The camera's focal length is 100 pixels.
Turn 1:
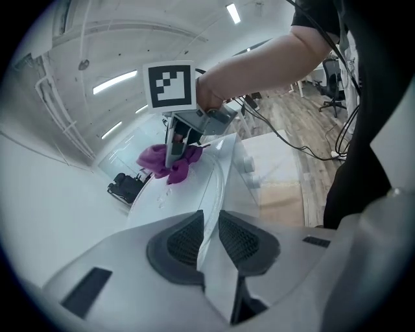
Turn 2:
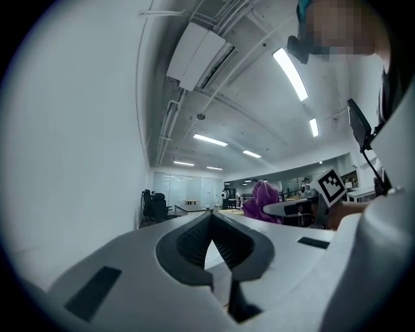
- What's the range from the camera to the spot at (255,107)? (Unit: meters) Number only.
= 2.37
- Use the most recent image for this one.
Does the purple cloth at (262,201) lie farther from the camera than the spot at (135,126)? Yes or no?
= No.
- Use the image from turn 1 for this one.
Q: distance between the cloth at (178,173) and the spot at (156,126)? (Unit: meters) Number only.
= 6.80
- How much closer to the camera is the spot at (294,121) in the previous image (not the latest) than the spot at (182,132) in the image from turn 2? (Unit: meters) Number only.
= 2.37
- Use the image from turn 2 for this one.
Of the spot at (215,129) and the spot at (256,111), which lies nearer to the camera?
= spot at (256,111)
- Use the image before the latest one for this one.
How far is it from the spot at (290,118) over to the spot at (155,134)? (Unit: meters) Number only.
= 6.49
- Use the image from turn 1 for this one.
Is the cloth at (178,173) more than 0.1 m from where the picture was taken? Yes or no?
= Yes.
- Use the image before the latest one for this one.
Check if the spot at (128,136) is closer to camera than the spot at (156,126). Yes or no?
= Yes.
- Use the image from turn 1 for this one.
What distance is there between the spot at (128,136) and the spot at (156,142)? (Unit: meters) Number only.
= 1.70
